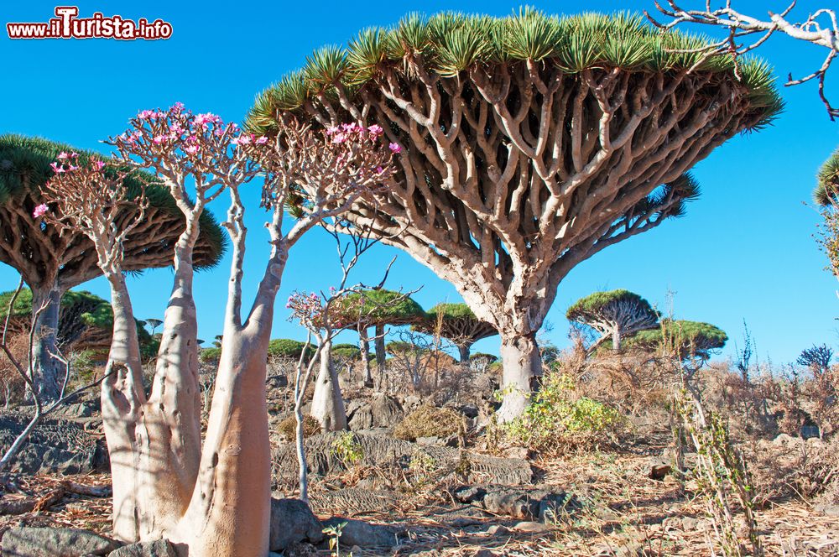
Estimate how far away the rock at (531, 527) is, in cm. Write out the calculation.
Opposite edges: (512, 527), (550, 527)
Real size ≈ 25.7 cm
Size in pixels = 550 − 512 = 38 px
Focal length ≈ 620 px
Depth = focal length × real size ÷ size in pixels = 620 × 25.7 ÷ 38 = 419.3 cm
